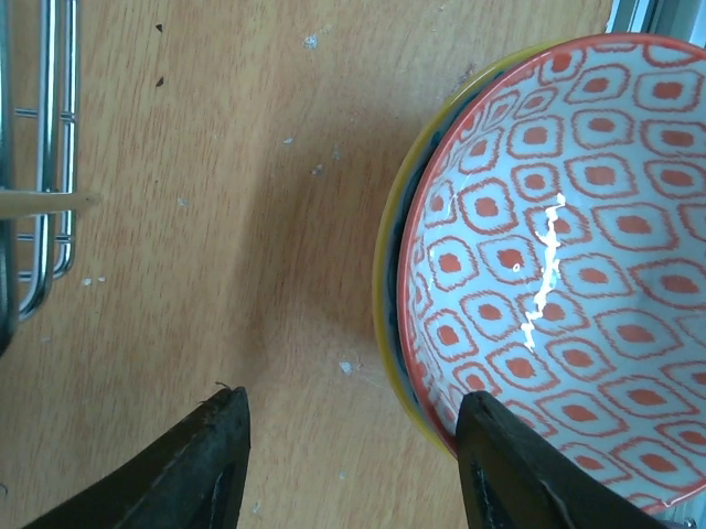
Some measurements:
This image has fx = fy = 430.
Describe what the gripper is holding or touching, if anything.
Nothing is held between the gripper's open fingers, though the right finger overlaps the edge of a bowl and may be touching it.
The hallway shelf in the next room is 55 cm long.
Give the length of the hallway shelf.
55 cm
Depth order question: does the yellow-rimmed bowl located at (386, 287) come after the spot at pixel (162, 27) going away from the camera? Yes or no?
No
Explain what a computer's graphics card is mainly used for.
A graphics card mainly renders images and video for display on a screen.
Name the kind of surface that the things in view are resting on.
A wood-grain surface
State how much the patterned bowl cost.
I can't tell what the bowl cost from a photo.
